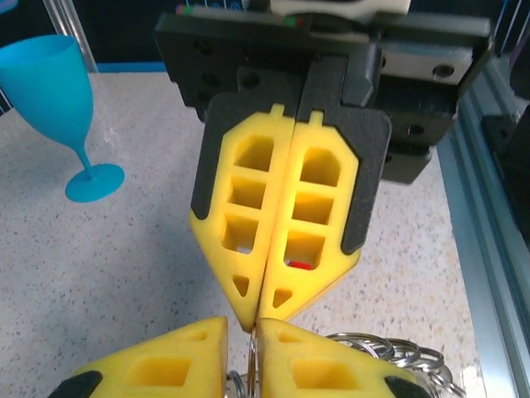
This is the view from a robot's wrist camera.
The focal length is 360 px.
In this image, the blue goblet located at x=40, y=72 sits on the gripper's left.
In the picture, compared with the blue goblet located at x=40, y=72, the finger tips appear lower.
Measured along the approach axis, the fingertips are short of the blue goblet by 267mm.
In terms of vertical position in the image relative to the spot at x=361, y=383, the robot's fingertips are further up.
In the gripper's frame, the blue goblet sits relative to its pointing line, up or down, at 35mm up.
